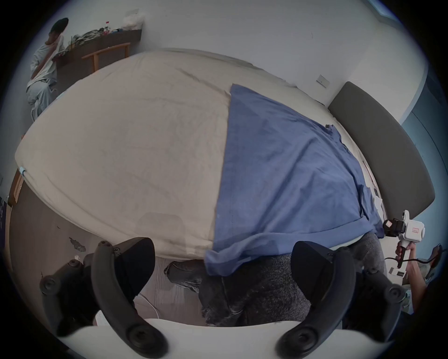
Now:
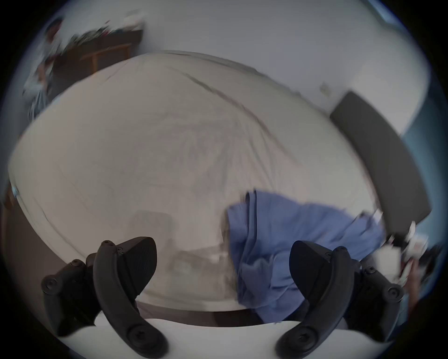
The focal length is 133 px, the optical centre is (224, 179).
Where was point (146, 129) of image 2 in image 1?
[140, 109]
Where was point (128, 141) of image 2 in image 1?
[123, 118]
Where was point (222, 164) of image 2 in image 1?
[203, 133]
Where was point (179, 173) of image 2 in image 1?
[163, 139]
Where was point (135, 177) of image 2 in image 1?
[125, 143]
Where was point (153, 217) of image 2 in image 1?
[135, 172]
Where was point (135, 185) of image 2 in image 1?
[124, 149]
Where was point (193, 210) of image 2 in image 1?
[171, 167]
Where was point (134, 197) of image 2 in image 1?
[123, 158]
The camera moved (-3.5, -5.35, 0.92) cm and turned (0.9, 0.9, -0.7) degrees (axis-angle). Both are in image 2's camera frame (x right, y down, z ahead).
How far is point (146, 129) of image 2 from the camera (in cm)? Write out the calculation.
In image 1: (140, 109)
Lens distortion: too large to triangulate
Depth ~ 20.7 cm
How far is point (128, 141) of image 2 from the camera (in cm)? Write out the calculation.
In image 1: (123, 118)
Lens distortion: too large to triangulate
Depth ~ 18.3 cm
